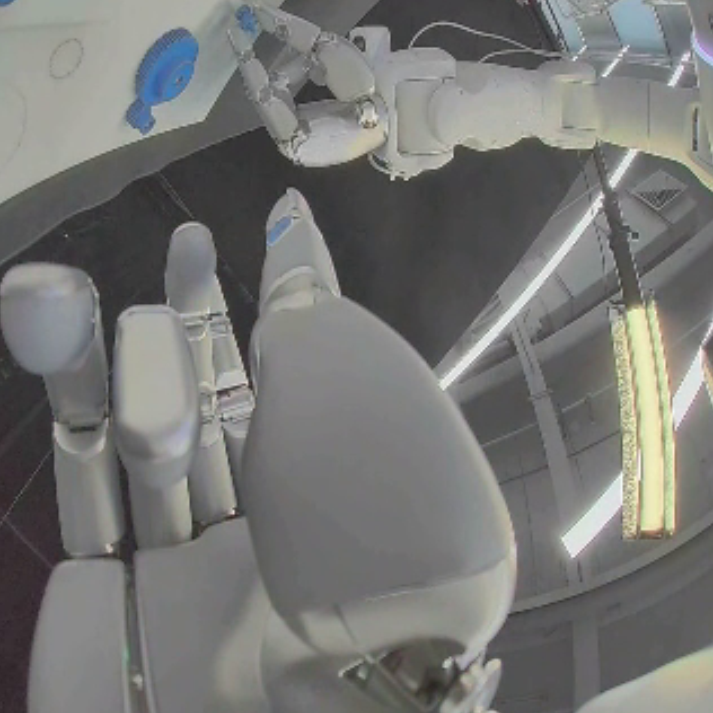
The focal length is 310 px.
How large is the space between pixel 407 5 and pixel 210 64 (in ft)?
1.88

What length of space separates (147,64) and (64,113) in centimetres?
7.1

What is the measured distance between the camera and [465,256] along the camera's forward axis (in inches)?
44.24

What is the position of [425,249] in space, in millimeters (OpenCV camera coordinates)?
(257, -306, 1075)

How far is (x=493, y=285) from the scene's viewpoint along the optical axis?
1206mm

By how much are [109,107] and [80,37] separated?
7.6 cm

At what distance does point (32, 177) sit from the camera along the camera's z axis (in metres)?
0.12

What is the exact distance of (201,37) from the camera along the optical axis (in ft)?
0.61

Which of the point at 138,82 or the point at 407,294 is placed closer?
the point at 138,82

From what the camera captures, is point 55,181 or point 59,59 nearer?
point 59,59

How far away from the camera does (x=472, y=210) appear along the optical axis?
103.6cm

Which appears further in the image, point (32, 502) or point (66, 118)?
point (32, 502)

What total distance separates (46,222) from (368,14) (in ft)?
2.40

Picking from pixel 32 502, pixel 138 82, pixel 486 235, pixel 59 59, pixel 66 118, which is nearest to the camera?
pixel 59 59

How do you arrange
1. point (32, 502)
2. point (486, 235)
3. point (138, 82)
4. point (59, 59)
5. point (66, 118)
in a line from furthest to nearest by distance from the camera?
point (486, 235) → point (32, 502) → point (138, 82) → point (66, 118) → point (59, 59)

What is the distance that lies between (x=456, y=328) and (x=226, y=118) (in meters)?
1.12

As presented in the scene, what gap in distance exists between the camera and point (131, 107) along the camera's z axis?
0.558 feet

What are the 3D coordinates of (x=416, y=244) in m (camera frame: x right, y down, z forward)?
(0.222, -0.316, 1.063)

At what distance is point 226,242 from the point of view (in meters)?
0.87

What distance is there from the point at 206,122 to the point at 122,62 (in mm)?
241

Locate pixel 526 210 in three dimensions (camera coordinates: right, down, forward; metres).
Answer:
(0.683, -0.432, 1.058)

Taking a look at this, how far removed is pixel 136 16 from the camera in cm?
10.9

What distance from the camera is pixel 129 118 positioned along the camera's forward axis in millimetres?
174
